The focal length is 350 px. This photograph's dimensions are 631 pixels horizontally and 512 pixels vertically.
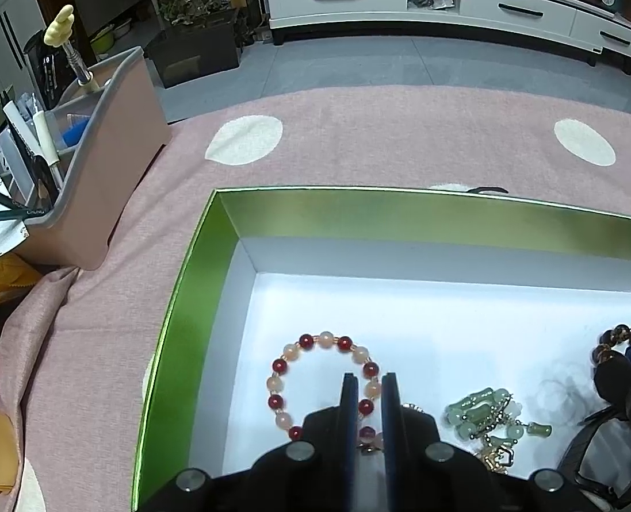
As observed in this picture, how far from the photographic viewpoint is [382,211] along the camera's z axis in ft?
0.498

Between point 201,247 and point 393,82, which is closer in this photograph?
point 201,247

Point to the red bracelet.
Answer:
(305,371)

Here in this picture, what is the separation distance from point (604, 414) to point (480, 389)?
0.071 m

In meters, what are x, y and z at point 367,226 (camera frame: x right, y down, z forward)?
(0.024, -0.014, 0.162)

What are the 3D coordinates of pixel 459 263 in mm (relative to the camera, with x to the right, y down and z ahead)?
(75, 3, 174)

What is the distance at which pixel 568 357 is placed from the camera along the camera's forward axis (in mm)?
156

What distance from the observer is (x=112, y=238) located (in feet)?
0.840

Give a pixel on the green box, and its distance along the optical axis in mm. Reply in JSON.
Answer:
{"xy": [183, 296], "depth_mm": 132}

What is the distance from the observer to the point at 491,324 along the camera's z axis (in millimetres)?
175

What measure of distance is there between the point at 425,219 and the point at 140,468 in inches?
5.95

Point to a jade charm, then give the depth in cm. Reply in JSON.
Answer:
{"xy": [489, 418], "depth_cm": 13.8}

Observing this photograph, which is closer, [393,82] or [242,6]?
[393,82]

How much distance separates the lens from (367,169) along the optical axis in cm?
25.7

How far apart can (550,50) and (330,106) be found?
178.5 centimetres

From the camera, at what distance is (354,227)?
164 millimetres

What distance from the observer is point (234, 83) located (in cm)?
129.1

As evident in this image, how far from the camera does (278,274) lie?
8.22 inches

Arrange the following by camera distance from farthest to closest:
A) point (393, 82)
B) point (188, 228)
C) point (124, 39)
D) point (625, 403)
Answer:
point (124, 39) → point (393, 82) → point (188, 228) → point (625, 403)

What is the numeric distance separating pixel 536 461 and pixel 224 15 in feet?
5.690
